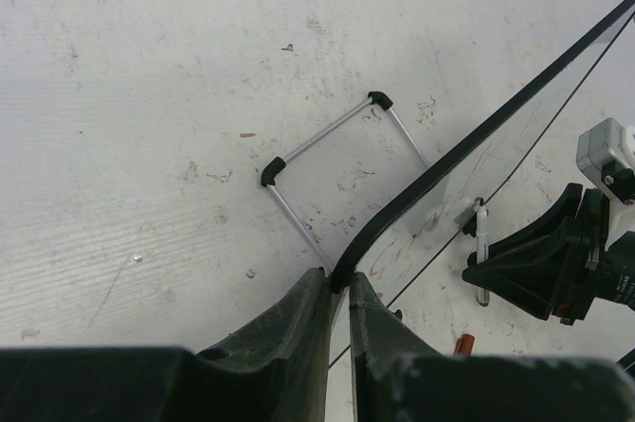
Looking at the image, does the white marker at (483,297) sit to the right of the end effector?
yes
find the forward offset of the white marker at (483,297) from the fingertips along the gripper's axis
roughly 5.1 inches
